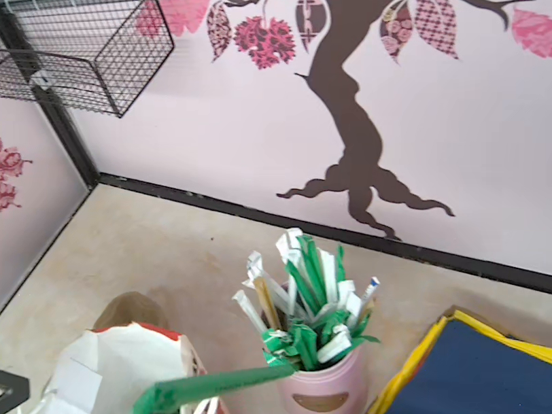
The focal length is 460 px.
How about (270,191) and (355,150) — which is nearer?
(355,150)

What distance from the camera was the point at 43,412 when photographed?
0.396 meters

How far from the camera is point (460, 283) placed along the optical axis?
72.3 cm

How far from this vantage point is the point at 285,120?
72.4cm

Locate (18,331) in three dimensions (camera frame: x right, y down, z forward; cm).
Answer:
(-46.4, 21.7, 74.9)

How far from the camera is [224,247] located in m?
0.813

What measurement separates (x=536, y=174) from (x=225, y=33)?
41.0 centimetres

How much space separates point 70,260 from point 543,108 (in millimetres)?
744

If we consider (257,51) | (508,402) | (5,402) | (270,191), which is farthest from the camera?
(270,191)

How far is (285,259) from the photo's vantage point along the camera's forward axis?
1.750 ft

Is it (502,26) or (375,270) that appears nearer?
(502,26)

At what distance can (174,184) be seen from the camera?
3.076 feet

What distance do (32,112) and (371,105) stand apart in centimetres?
63.3

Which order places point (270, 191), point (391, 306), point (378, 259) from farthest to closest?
point (270, 191), point (378, 259), point (391, 306)

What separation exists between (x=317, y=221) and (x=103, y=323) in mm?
391

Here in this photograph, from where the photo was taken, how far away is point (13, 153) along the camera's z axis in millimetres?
811

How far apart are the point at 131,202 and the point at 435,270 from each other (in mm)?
543

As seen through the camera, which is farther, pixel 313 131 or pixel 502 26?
pixel 313 131

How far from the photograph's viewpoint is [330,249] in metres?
0.779

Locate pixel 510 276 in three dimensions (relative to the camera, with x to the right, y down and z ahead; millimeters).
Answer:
(294, 84, 742)

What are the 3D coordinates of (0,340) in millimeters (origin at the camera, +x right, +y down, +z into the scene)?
(-496, 234, 742)

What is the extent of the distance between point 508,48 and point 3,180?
2.643 ft

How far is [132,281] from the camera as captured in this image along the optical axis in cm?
79.1
